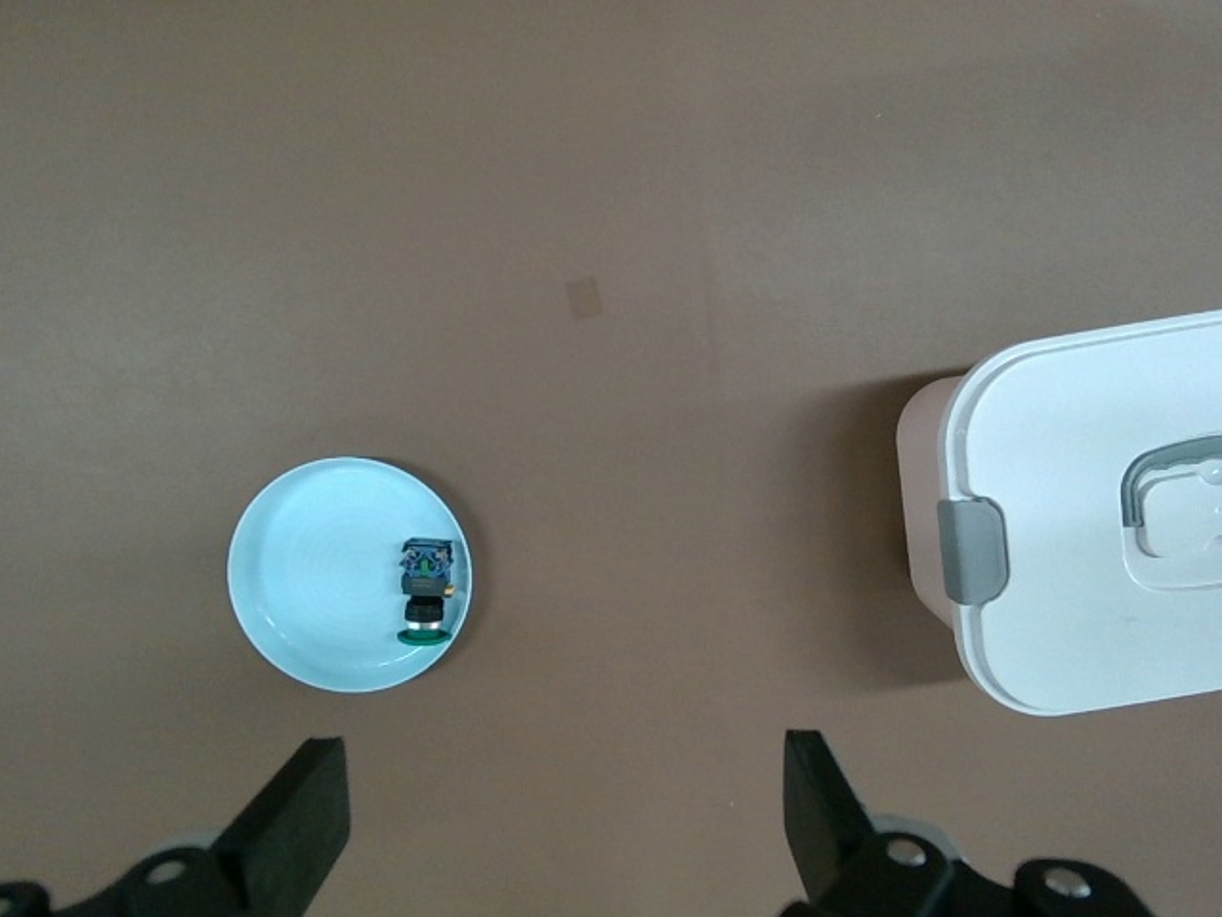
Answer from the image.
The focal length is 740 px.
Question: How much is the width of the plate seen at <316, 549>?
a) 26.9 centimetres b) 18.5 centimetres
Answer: b)

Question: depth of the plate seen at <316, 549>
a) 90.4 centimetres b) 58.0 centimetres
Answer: b)

